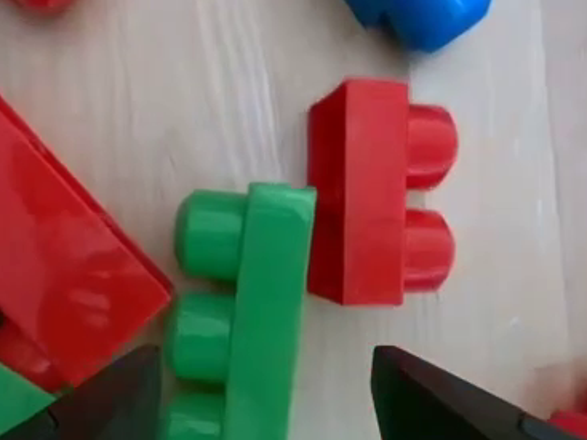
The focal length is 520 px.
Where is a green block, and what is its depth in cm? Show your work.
Location: (243, 232)
Edge pixels: (172, 367), (291, 378)
Apparent span = √((291 − 172)² + (378 − 367)²) = 120 px
Real span ≈ 3.5 cm
Distance from the camera = focal length × real span ÷ apparent span = 520 × 3.5 ÷ 120 = 15.2 cm
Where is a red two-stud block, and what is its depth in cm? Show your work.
Location: (383, 138)
Edge pixels: (383, 80), (383, 303)
Apparent span = 303 − 80 = 223 px
Real span ≈ 6.2 cm
Distance from the camera = focal length × real span ÷ apparent span = 520 × 6.2 ÷ 223 = 14.5 cm
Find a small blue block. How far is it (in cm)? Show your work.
Location: (429, 10)
Edge pixels: (357, 18), (482, 18)
Apparent span = 482 − 357 = 125 px
Real span ≈ 3.8 cm
Distance from the camera = focal length × real span ÷ apparent span = 520 × 3.8 ÷ 125 = 15.8 cm
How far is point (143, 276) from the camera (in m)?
0.145
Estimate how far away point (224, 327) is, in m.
0.149
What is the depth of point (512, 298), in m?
0.181
